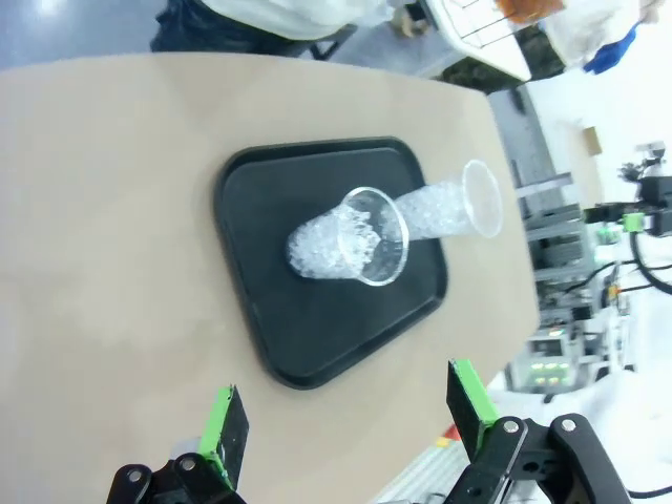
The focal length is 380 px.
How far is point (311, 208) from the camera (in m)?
0.440
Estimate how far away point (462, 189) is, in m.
0.389
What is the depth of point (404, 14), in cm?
212.5
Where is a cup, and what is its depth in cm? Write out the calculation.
Pixel: (358, 240)
Opposite edges: (299, 227), (407, 241)
Apparent size = √((407 − 299)² + (241 − 227)²) = 109 px
Real size ≈ 11.2 cm
Depth = focal length × real size ÷ apparent size = 380 × 11.2 ÷ 109 = 39.0 cm
